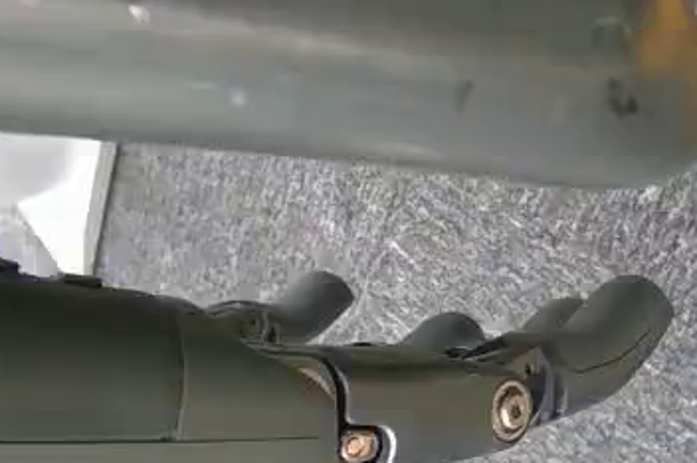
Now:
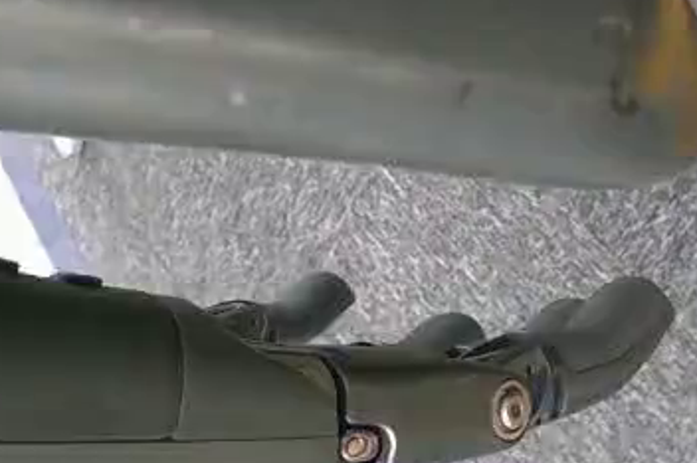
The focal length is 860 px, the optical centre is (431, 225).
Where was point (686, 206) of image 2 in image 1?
out of view
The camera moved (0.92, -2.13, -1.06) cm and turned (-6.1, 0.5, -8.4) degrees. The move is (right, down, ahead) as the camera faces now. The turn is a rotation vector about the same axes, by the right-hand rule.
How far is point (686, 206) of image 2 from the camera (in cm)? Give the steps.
In image 1: out of view, so can't triangulate
Depth by eye: about 67.6 cm
